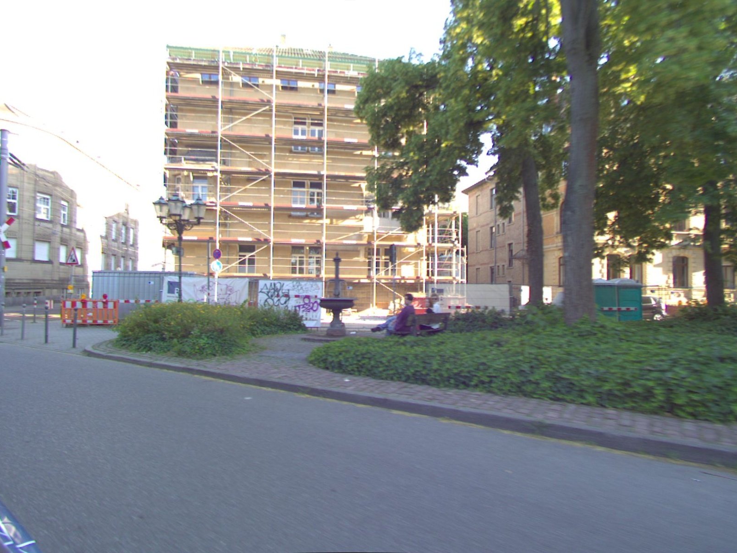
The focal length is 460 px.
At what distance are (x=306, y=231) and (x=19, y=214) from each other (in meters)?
28.5

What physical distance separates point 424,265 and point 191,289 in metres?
16.1

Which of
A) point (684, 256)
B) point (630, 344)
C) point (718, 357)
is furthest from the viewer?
point (684, 256)

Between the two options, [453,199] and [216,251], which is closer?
[453,199]

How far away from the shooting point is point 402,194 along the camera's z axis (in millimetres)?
12807

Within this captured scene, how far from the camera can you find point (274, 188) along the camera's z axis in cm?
2826

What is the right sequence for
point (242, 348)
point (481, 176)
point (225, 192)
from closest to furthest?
point (242, 348), point (481, 176), point (225, 192)

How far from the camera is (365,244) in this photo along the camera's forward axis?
2769 centimetres

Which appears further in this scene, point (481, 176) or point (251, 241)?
point (251, 241)

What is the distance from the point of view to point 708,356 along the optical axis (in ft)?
19.8

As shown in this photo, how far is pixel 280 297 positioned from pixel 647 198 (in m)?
13.3

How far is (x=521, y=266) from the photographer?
41.7 meters

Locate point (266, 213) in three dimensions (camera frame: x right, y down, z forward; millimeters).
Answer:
(-6281, -3760, 28102)

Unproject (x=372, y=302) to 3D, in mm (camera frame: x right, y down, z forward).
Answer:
(260, 1589, 28994)

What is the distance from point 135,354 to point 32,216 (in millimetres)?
39366

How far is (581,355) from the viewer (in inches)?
263

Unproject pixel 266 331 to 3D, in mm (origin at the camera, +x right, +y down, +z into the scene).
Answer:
(-3094, 1606, 13785)

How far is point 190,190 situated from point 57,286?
2527 cm

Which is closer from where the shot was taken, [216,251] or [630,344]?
[630,344]

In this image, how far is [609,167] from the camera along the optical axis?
1908cm

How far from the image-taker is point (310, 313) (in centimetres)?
1809

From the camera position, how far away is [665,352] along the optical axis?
255 inches

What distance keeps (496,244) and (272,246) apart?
26.5 meters
